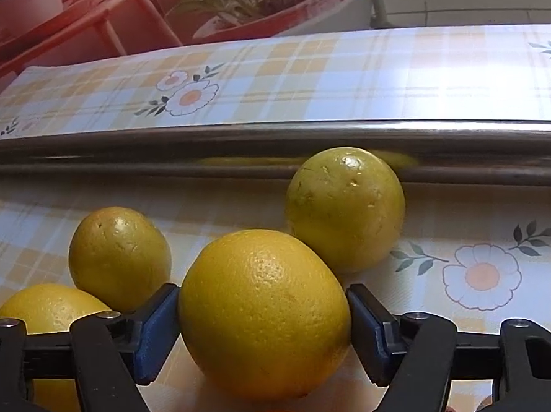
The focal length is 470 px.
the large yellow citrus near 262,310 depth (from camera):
4.4 inches
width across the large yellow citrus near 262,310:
1.7 inches
